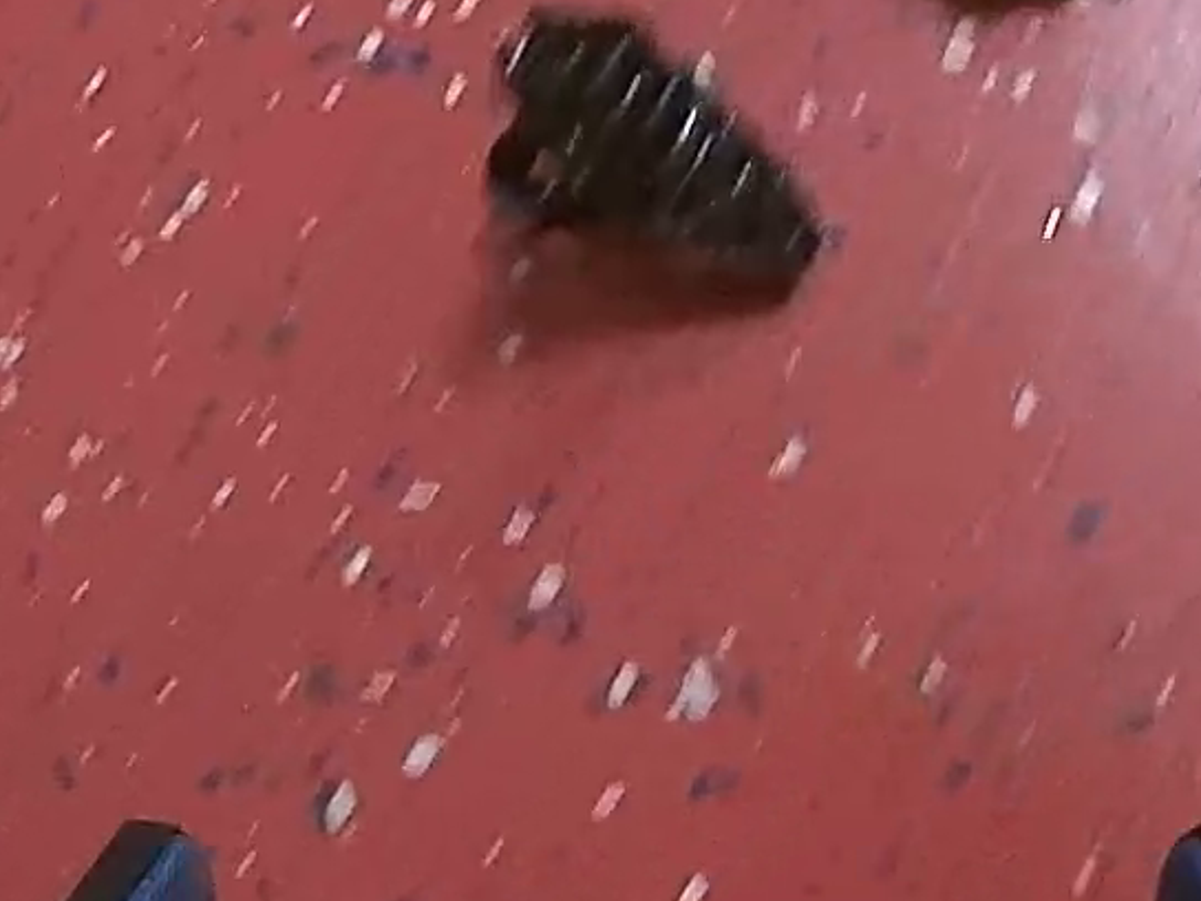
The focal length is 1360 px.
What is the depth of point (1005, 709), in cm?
13.7
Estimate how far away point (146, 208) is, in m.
0.17
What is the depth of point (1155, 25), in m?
0.15
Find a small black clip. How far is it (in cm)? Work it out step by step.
Location: (623, 144)
Edge pixels: (515, 102), (793, 183)
Apparent span = √((793 − 515)² + (183 − 102)²) = 290 px
Physical span ≈ 3.2 cm
Depth = focal length × physical span ÷ apparent span = 1360 × 3.2 ÷ 290 = 15.0 cm
